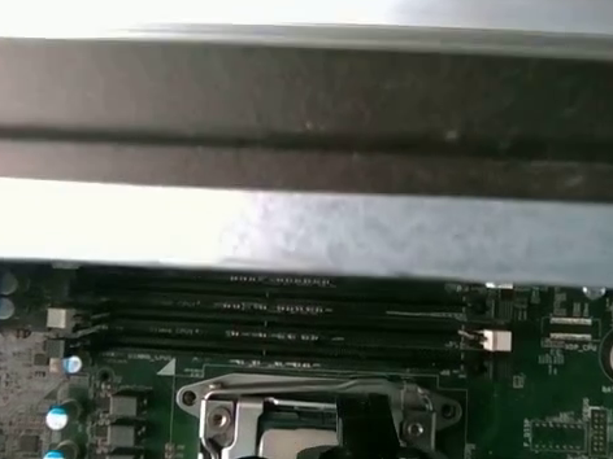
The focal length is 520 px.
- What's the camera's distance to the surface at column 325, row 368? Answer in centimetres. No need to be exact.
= 19
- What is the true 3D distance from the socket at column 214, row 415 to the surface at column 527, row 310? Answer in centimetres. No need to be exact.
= 12
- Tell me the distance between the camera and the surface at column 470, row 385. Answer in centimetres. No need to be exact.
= 18
